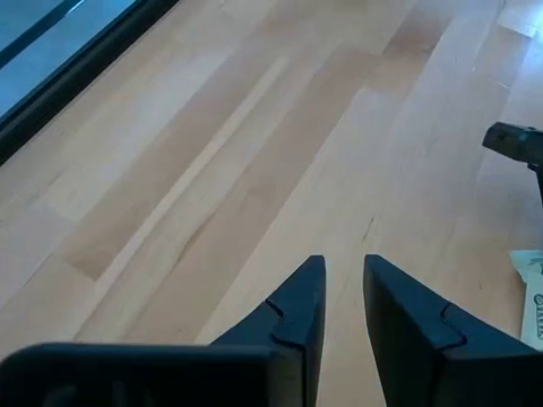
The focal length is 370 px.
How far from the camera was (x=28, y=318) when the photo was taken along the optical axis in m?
0.288

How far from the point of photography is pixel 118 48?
0.396 m

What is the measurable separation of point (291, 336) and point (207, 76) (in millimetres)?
368

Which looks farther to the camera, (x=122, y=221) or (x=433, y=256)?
(x=122, y=221)

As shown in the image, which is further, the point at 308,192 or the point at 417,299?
the point at 308,192

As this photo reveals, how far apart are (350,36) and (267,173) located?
200 millimetres

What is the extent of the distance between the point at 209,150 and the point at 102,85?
0.139m

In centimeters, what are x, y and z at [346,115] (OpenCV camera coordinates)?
(7.5, -8.7, 36.1)

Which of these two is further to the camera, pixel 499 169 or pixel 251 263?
pixel 499 169

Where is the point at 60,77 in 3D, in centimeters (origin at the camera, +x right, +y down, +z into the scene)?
(-20.2, -12.1, 36.7)

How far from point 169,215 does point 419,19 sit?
35.9 centimetres

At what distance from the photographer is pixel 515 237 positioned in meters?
0.302

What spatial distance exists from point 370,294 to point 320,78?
330mm

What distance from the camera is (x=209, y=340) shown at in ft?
0.906

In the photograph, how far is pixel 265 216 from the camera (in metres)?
0.318

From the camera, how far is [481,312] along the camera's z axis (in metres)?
0.277

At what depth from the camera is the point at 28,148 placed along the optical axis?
0.354 metres

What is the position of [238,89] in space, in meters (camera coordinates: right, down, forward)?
(-0.033, -0.116, 0.379)

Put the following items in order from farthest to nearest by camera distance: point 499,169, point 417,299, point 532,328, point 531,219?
point 499,169 → point 531,219 → point 532,328 → point 417,299

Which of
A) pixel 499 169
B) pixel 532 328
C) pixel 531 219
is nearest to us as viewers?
pixel 532 328

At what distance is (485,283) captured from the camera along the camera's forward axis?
11.26 inches

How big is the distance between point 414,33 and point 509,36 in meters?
0.113

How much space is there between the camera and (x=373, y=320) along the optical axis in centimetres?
8.9
